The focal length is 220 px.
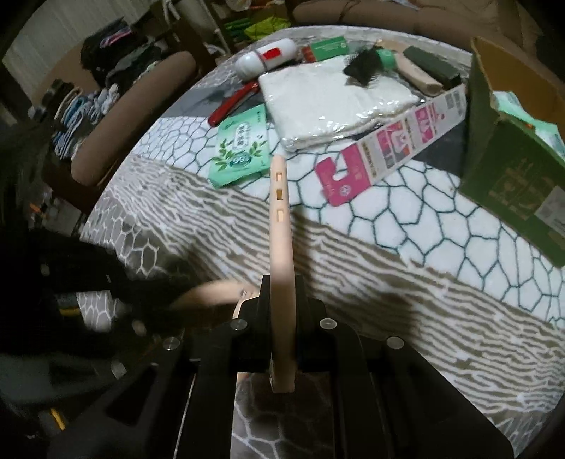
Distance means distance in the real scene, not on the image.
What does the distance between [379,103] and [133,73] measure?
1.016 m

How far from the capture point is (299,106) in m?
0.205

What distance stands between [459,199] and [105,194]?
1.672 ft

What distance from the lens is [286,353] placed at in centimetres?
8.1

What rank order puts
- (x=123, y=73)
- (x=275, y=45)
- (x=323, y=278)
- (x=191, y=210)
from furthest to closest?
1. (x=123, y=73)
2. (x=275, y=45)
3. (x=191, y=210)
4. (x=323, y=278)

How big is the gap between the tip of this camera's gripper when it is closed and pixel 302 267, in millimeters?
30

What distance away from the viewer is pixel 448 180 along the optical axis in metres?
0.145

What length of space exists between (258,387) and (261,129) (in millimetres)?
246

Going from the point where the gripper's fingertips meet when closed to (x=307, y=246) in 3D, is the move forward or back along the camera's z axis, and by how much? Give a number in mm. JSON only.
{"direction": "forward", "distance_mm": 31}

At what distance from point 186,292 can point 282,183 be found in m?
0.094

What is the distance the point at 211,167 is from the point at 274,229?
5.39 inches

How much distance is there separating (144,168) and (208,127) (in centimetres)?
12.3

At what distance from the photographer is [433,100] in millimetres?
143

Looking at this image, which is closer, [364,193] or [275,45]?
[364,193]

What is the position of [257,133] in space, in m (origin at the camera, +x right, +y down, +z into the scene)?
(-0.025, -0.106, 0.228)

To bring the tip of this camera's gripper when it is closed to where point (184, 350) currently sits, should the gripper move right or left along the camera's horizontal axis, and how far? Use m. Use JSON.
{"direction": "left", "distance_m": 0.036}

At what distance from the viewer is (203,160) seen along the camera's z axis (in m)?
0.240

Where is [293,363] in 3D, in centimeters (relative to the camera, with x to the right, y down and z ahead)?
(0.5, 5.7, 7.9)

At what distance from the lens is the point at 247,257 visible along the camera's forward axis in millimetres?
170

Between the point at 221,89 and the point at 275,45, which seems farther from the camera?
the point at 221,89

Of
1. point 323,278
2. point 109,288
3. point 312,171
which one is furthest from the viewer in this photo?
point 312,171

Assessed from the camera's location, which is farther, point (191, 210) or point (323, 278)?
point (191, 210)

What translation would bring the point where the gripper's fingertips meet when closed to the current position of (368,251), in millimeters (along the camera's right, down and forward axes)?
(61, -20, 16)

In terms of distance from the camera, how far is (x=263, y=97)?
26.6cm

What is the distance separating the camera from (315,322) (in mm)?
82

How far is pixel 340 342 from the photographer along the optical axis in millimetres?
68

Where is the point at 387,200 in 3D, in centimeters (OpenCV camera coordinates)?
(8.3, -2.1, 15.6)
